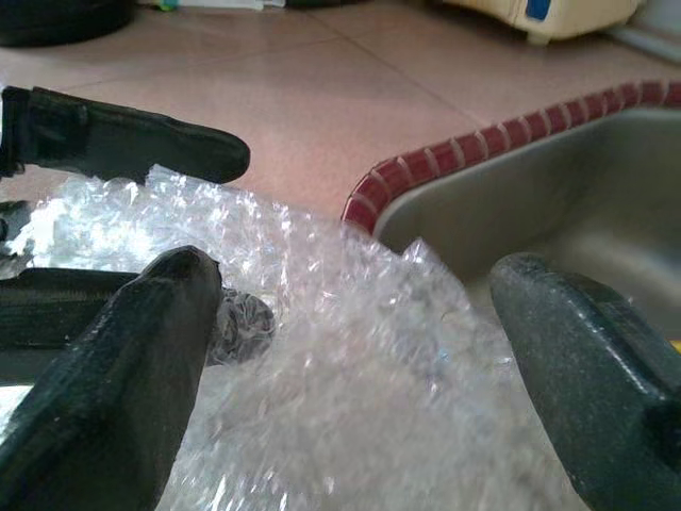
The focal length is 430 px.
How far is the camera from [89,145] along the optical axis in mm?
145

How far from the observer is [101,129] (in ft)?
0.477

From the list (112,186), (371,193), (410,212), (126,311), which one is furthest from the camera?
(410,212)

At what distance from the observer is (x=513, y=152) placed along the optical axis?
26.6 cm

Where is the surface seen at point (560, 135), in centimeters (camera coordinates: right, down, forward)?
(14.6, -7.4, 27.9)

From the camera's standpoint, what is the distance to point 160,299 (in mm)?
70

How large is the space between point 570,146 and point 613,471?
0.278 metres

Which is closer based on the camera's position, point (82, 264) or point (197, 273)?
point (197, 273)

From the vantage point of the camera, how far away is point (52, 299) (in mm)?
88

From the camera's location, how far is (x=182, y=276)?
0.079 metres

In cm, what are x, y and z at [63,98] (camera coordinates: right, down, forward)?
(-9.1, -4.9, 14.1)

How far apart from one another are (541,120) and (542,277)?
0.715 feet

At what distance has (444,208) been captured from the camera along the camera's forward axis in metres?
0.259

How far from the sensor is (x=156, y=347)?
64mm

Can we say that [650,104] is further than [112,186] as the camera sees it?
Yes

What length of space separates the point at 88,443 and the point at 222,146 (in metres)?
0.122

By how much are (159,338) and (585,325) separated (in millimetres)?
67

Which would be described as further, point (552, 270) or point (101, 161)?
point (101, 161)

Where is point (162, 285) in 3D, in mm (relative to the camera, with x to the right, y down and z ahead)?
(-30, 6, 73)

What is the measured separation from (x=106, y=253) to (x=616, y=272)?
1.257ft

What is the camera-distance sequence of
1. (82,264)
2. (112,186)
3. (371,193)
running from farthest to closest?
(371,193) → (112,186) → (82,264)

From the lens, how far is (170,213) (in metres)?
0.137
